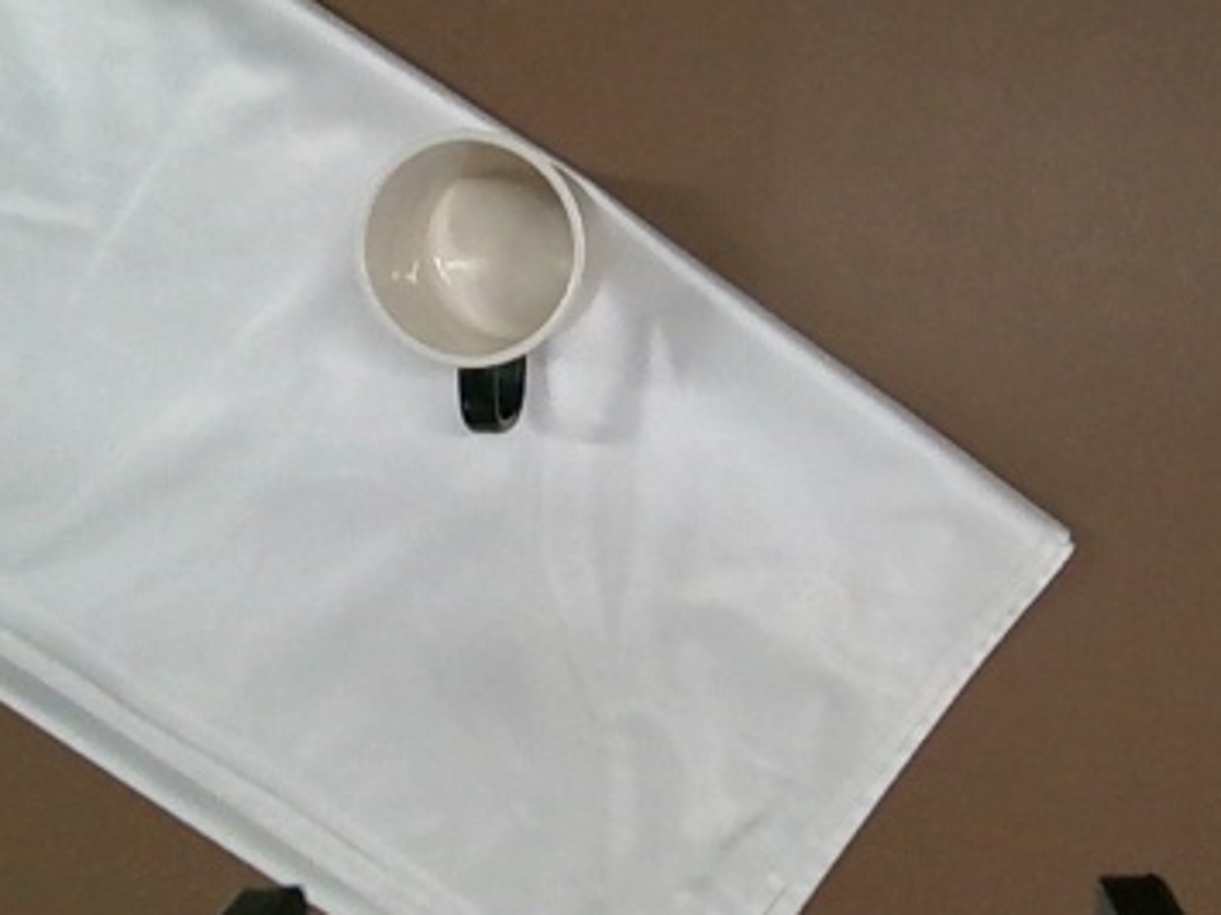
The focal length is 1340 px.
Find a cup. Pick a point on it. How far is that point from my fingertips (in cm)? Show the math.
Where the fingertips would meet: at (708, 899), depth ≈ 16.4 cm
Cup: at (469, 245), depth ≈ 62.0 cm
Forward = object depth - fingertip depth = 62.0 - 16.4 = 45.6 cm
Right of the fingertips ≈ -14.1 cm
Down from the fingertips ≈ -13.8 cm
Total distance = √(forward² + right² + down²) = √(45.6² + (-14.1)² + (-13.8)²) = 49.7 cm
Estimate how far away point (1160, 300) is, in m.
0.624
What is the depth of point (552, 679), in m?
0.634
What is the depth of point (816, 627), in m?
0.632
